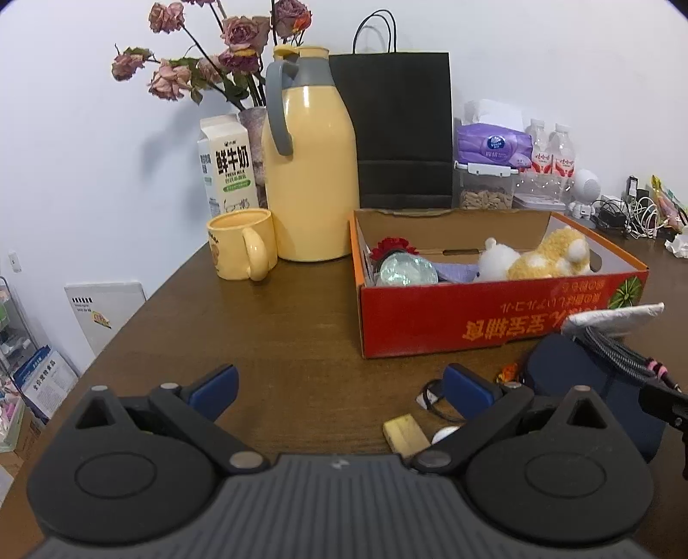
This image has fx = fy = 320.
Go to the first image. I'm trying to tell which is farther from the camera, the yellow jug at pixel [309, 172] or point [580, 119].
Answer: point [580, 119]
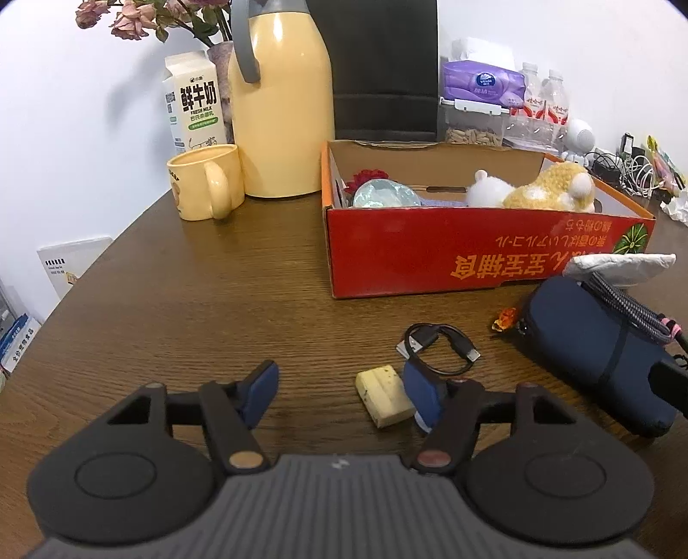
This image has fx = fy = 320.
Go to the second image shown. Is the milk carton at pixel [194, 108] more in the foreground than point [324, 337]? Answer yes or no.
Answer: no
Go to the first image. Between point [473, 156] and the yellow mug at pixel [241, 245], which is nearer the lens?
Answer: the yellow mug at pixel [241, 245]
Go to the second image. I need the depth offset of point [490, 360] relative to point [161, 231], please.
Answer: roughly -17.3 centimeters
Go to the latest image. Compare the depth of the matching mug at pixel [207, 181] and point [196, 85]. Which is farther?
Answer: point [196, 85]
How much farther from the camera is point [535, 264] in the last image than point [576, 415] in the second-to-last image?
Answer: 14.4 centimeters
